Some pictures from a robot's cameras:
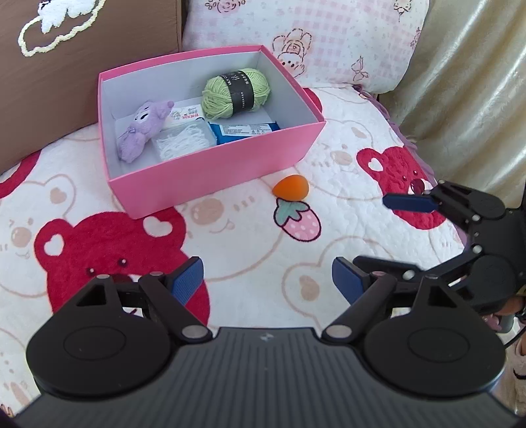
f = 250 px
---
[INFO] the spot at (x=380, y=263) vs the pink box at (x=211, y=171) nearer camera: The spot at (x=380, y=263).
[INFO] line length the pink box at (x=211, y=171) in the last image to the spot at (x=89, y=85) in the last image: 248 mm.
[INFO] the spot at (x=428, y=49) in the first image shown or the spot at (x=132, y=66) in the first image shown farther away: The spot at (x=428, y=49) in the first image shown.
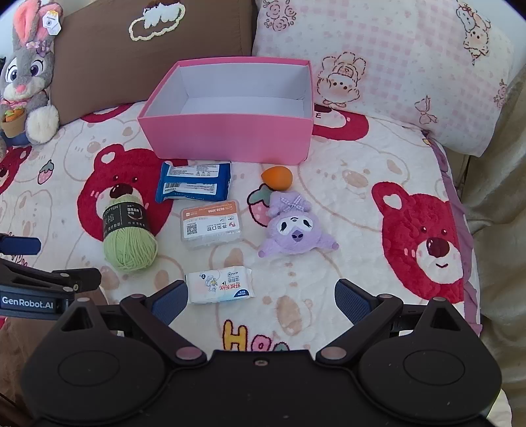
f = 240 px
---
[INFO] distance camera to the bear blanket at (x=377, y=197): 385 mm.
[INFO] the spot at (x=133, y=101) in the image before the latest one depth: 347 mm.
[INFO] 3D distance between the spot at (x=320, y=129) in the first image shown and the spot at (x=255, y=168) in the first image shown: 108 mm.
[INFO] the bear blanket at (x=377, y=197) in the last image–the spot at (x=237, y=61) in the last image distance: 384 mm.
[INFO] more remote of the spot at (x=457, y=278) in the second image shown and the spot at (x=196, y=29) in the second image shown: The spot at (x=196, y=29) in the second image shown.
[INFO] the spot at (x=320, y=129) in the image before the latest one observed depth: 326 mm.
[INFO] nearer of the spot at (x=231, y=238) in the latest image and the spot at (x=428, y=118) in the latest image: The spot at (x=231, y=238) in the latest image.
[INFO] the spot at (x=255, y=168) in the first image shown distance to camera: 344 mm.
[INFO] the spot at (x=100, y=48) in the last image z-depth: 387 mm.
